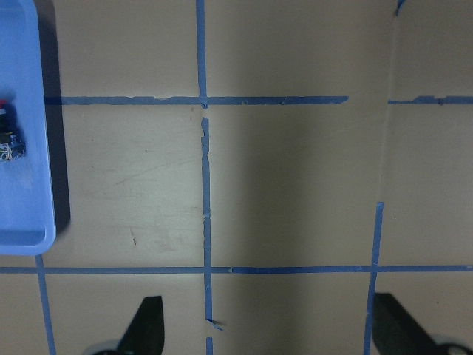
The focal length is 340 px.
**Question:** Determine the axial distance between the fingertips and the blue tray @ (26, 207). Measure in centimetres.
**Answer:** 30.7

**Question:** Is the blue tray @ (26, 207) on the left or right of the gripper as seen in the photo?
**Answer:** left

